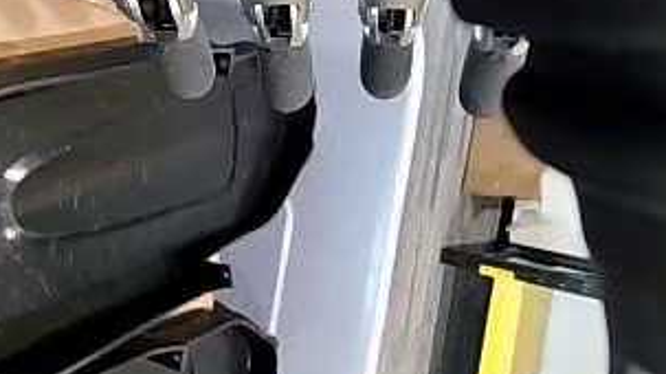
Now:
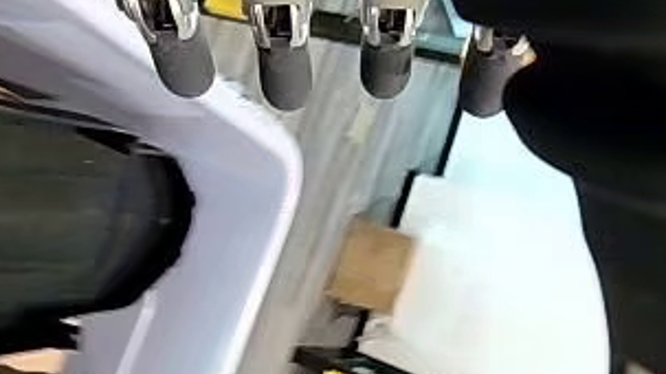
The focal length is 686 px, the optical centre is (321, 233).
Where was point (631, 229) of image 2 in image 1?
on the gripper
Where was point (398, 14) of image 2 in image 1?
on the gripper
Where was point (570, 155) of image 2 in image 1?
on the gripper
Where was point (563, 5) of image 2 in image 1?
on the gripper
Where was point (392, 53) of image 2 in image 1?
on the gripper
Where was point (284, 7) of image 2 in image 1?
on the gripper
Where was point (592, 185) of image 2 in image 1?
on the gripper
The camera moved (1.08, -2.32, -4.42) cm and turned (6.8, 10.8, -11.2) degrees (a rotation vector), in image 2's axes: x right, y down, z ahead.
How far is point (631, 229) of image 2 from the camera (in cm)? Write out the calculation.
Same point in image 1: it moves with the camera, so can't triangulate
Depth by eye ≈ 6.6 cm
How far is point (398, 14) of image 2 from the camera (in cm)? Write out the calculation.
Same point in image 1: it moves with the camera, so can't triangulate
Depth by eye ≈ 16.4 cm
